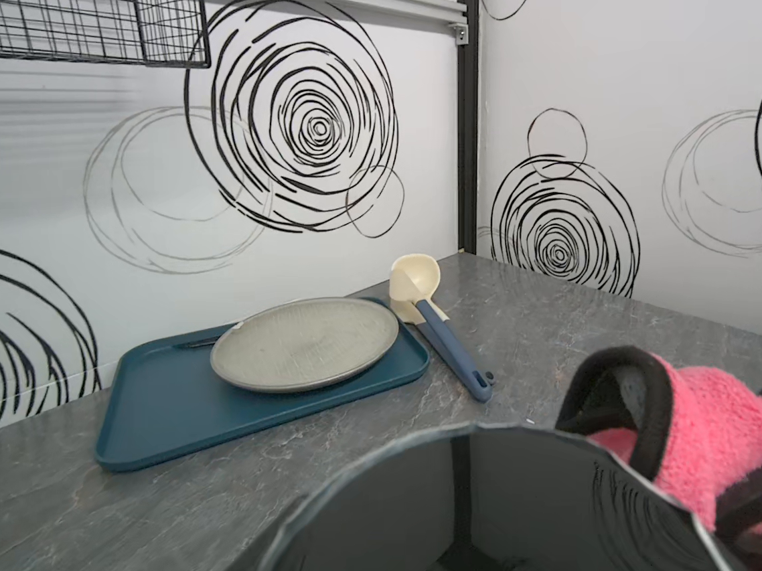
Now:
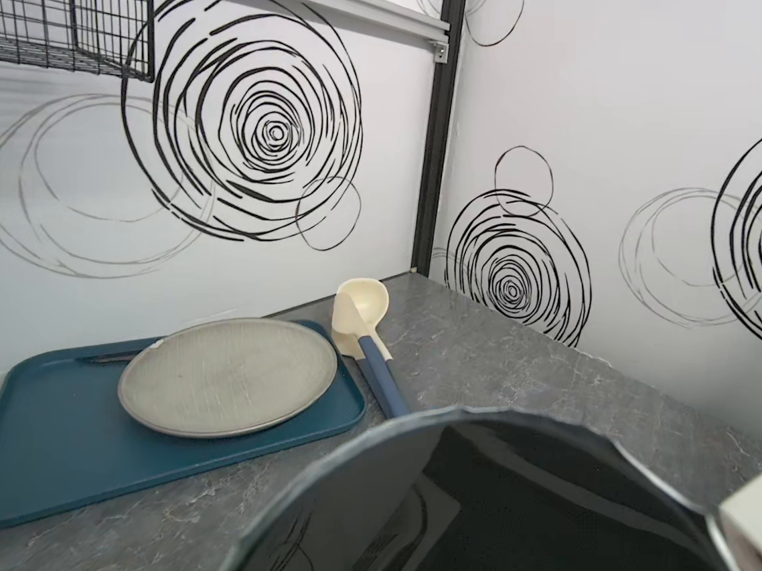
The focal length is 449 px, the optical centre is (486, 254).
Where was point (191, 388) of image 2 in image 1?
[271, 357]
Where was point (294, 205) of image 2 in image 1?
[344, 195]
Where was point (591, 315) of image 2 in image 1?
[642, 264]
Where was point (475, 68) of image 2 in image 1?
[496, 43]
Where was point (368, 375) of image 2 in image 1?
[429, 335]
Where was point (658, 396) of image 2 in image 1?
[722, 328]
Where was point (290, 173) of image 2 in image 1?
[336, 166]
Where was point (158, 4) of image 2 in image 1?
[208, 17]
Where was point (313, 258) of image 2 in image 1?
[366, 245]
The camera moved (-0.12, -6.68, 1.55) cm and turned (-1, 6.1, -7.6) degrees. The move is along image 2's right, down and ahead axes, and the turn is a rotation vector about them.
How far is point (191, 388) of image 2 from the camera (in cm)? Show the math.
Match in image 1: (271, 357)
Lens distortion: small, but non-square pixels can throw off triangulation
Depth ≈ 46.9 cm
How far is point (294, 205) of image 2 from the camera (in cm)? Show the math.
Match in image 1: (344, 195)
Lens distortion: small
With the camera's turn undone = (344, 195) rotated by (1, -6.1, 7.6) degrees = (299, 162)
Parallax in y = 162 - 205 = -43 px
Pixels from centre = 162 - 254 = -92 px
Depth = (focal length × move down - pixels from centre × move ahead) / parallax = (449 × (-6.68) - (-92) × 1.55) / (-43) = (-2999.32 - (-142.6)) / (-43) = -2856.72 / (-43) = 66.4 cm
